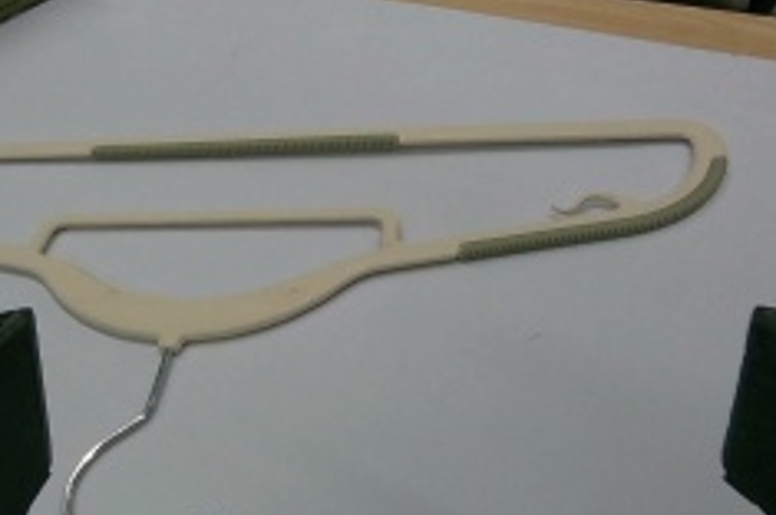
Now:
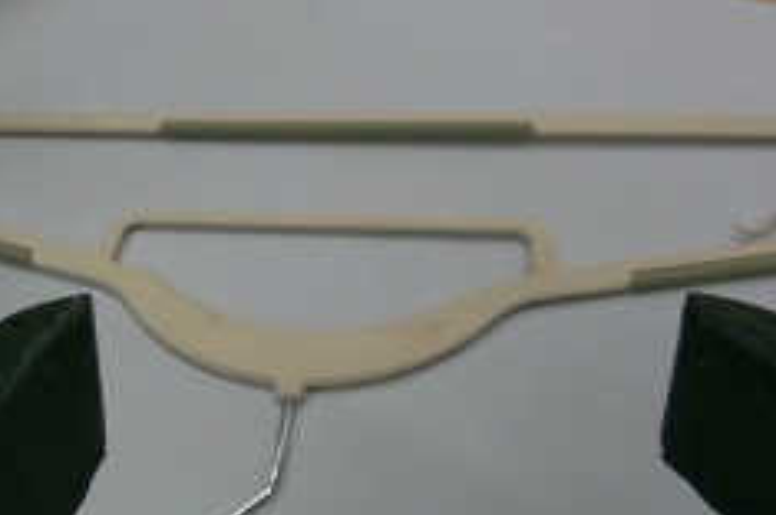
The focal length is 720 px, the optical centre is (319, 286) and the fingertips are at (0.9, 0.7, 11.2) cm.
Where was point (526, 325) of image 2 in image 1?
[375, 288]
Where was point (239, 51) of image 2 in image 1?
[167, 90]
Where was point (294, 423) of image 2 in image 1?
[171, 367]
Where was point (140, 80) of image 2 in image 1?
[81, 117]
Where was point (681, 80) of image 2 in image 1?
[530, 98]
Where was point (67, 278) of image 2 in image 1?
[0, 269]
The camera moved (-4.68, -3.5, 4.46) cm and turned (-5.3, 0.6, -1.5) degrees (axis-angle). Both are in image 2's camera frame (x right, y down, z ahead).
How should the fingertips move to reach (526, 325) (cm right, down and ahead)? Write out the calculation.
Same point in image 1: (375, 288)
Lens distortion: small
Corrected for the turn = (375, 288) rotated by (5.3, -0.6, 1.5) degrees = (368, 223)
Parallax in x = 368 - 526 = -158 px
Pixels from centre = 368 - 319 = 49 px
Depth = (focal length · move right - pixels from centre · move ahead) / parallax = (720 · (-4.68) - 49 · 4.46) / (-158) = (-3369.6 - 218.54) / (-158) = -3588.14 / (-158) = 22.7 cm
Right of the camera = (x - centre x) · depth / focal length = (526 - 319) · 22.7 / 720 = 6.5 cm
Down from the camera = (y - centre y) · depth / focal length = (325 - 286) · 22.7 / 720 = 1.2 cm
From the fingertips = (right, down, depth) - fingertips = (6.5, 1.2, 22.7) - (0.9, 0.7, 11.2) = (5.6, 0.5, 11.5) cm
Would the fingertips close on that exact spot? no
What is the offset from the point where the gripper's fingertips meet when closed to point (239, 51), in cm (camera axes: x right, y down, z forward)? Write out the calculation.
Same point in image 1: (167, 90)
Lens distortion: small
Corrected for the turn = (167, 90) rotated by (5.3, -0.6, 1.5) degrees = (161, 12)
Parallax in x = 161 - 239 = -78 px
Pixels from centre = 161 - 319 = -158 px
Depth = (focal length · move right - pixels from centre · move ahead) / parallax = (720 · (-4.68) - (-158) · 4.46) / (-78) = (-3369.6 - (-704.68)) / (-78) = -2664.92 / (-78) = 34.2 cm
Right of the camera = (x - centre x) · depth / focal length = (239 - 319) · 34.2 / 720 = -3.8 cm
Down from the camera = (y - centre y) · depth / focal length = (51 - 286) · 34.2 / 720 = -11.2 cm
From the fingertips = (right, down, depth) - fingertips = (-3.8, -11.2, 34.2) - (0.9, 0.7, 11.2) = (-4.7, -11.9, 23.0) cm
Would the fingertips close on that exact spot? no
